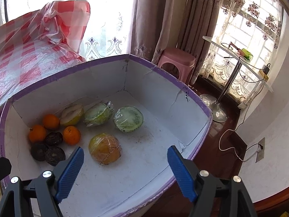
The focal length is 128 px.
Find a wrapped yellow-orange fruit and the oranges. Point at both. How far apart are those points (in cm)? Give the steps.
Wrapped yellow-orange fruit: pixel (105, 148), depth: about 21.7 cm
Oranges: pixel (72, 134), depth: about 22.7 cm
Offset in the image plane: about 7.0 cm
Depth offset = 22.7 - 21.7 = 1.0 cm
Distance = sqrt(offset in the image plane^2 + depth offset^2) = sqrt(7.0^2 + 1.0^2) = 7.1 cm
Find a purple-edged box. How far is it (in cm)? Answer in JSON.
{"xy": [188, 95], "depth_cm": 22.1}
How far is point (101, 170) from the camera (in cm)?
21.7
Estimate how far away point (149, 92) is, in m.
0.301
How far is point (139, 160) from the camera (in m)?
0.237
